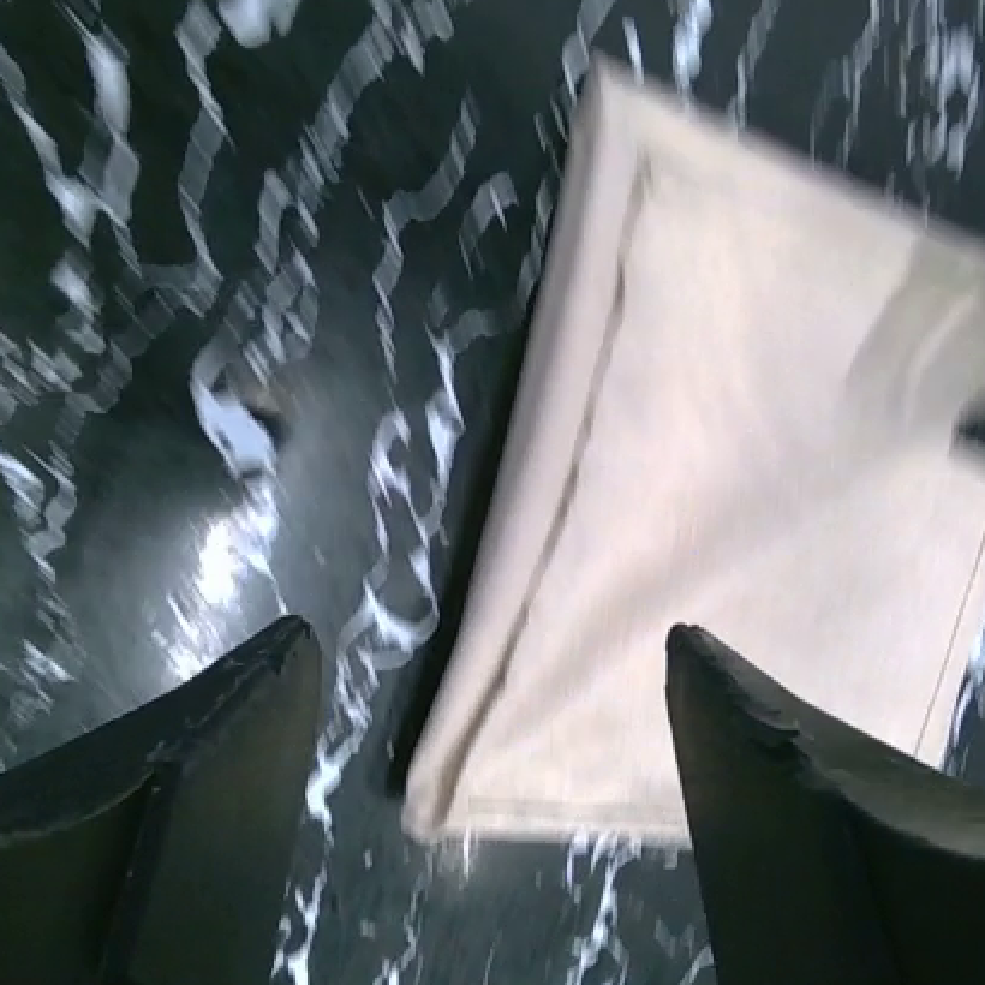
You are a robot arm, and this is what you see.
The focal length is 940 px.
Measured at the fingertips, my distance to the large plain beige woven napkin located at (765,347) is 22.2cm.
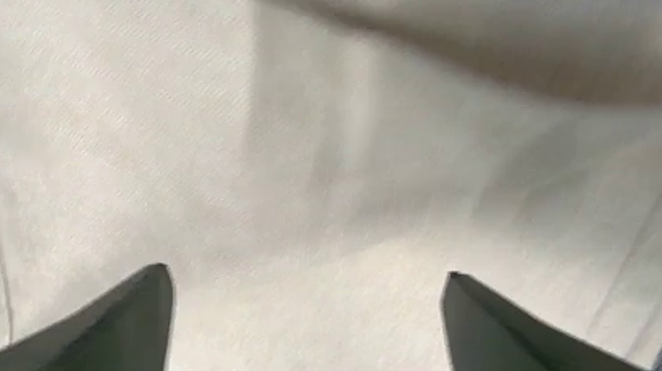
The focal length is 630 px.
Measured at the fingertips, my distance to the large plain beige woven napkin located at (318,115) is 5.0cm.
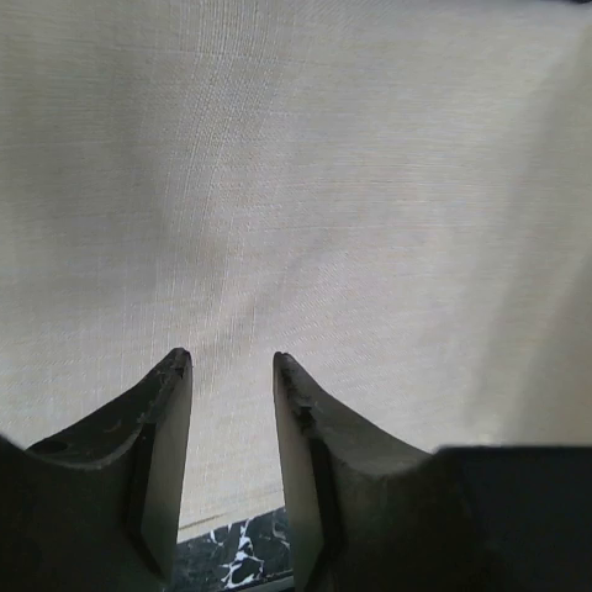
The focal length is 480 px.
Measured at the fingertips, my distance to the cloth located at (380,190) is 9.2cm.
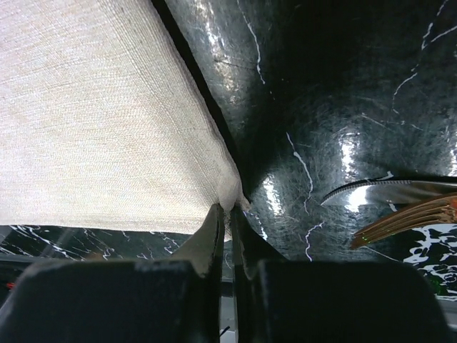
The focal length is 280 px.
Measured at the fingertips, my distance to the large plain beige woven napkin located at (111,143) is 6.7cm.
